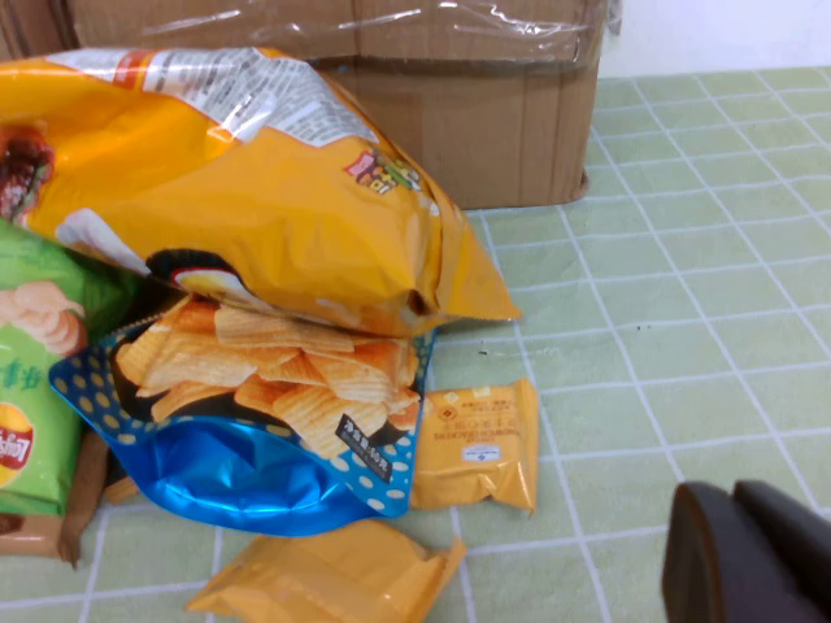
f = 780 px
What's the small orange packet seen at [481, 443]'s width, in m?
0.048 meters
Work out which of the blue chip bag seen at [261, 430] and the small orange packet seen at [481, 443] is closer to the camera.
the blue chip bag
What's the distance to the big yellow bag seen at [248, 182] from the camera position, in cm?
26.7 centimeters
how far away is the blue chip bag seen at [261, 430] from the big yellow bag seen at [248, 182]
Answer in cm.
8.4 centimeters
